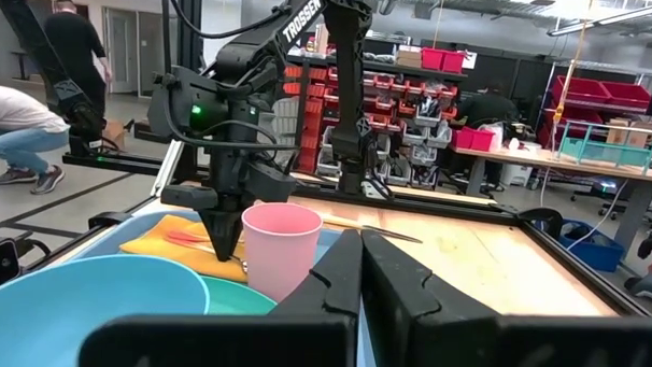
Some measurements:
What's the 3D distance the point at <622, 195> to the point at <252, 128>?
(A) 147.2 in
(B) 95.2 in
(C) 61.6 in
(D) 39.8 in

(A) 147.2 in

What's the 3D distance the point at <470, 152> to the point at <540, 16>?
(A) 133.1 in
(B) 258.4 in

(A) 133.1 in

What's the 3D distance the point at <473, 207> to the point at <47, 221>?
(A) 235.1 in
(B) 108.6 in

(B) 108.6 in

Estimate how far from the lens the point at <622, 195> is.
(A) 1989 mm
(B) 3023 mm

(B) 3023 mm

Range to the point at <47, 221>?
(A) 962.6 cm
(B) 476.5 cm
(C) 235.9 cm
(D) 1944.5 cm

(C) 235.9 cm

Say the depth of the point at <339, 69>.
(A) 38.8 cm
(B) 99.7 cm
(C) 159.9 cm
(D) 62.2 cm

(D) 62.2 cm

